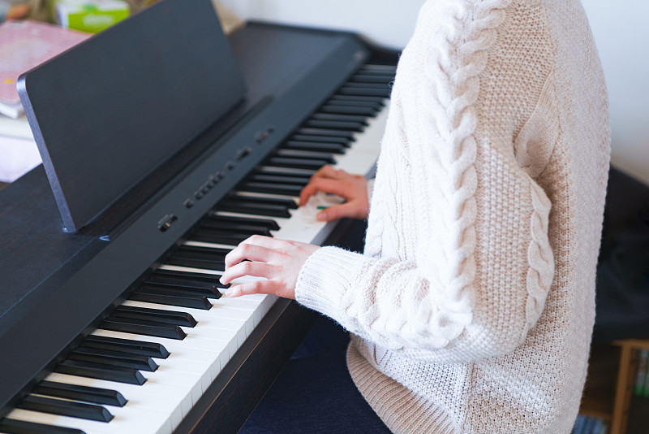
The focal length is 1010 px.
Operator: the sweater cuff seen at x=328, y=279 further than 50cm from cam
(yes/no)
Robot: Yes.
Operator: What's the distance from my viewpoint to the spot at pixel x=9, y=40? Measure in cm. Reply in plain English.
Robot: Around 140.3cm.
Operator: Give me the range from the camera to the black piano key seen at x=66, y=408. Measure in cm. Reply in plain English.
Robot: About 97.9cm.
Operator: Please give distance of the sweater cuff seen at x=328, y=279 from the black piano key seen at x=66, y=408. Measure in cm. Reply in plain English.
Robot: My estimate is 29.0cm.
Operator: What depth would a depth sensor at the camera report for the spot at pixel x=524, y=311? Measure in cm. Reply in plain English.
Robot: The depth is 94.1cm.
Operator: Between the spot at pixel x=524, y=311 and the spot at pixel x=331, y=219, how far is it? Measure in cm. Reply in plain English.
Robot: About 39.1cm, straight-line.
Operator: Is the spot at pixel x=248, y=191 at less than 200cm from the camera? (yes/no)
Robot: Yes.
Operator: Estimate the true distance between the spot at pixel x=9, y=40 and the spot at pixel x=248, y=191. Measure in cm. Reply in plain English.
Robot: Straight line: 39.9cm.
